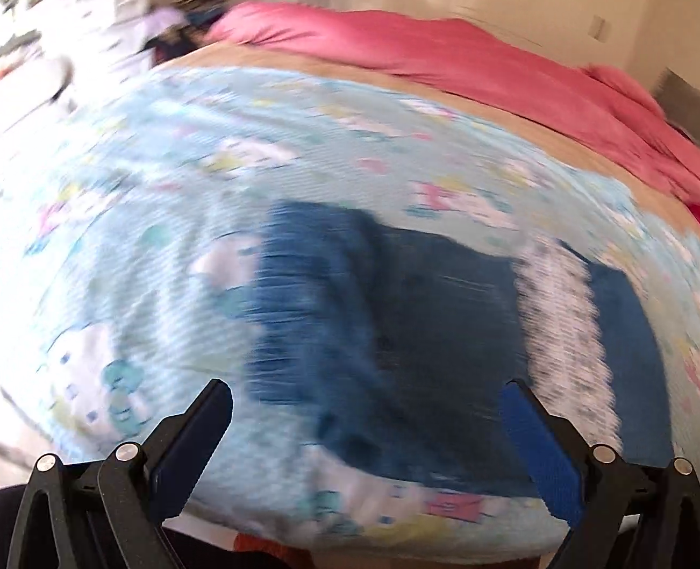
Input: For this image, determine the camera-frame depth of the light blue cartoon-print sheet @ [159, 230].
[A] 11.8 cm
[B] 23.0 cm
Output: [B] 23.0 cm
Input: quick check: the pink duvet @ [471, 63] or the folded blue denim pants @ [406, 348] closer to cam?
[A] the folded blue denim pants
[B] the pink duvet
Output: [A] the folded blue denim pants
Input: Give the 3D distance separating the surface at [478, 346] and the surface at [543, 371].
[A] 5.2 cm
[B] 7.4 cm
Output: [A] 5.2 cm
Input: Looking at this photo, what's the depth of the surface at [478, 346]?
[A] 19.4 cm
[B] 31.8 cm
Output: [A] 19.4 cm
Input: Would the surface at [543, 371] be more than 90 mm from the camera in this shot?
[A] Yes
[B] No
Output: [A] Yes
